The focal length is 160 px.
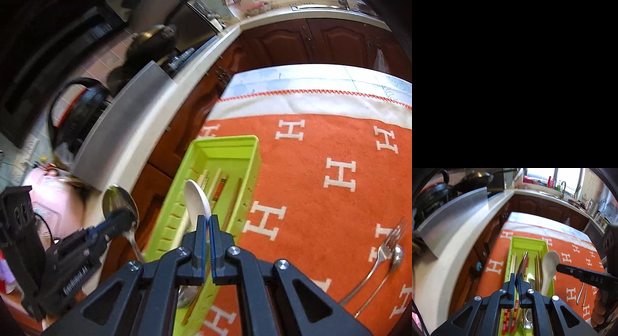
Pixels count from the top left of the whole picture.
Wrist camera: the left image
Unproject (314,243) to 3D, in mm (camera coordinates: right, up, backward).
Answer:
(122, -73, -135)

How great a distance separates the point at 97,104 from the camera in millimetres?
338

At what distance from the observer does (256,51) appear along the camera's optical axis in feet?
2.051

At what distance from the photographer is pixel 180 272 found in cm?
6.8

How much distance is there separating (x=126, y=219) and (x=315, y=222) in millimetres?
218

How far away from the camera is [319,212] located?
0.148 metres

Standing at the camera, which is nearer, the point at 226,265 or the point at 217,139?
the point at 226,265

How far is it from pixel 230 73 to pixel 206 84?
0.173 meters

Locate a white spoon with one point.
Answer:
(196, 199)

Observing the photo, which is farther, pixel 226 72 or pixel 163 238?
pixel 226 72

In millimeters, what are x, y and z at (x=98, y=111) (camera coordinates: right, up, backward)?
(-320, 197, -354)

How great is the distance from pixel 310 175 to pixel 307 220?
0.060m

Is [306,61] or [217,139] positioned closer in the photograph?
[217,139]

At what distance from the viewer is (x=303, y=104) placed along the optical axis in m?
0.223

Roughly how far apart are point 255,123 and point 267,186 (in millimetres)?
130

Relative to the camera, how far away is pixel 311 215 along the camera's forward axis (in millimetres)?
153

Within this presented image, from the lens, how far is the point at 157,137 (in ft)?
1.051

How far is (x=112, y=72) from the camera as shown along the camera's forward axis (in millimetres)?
601
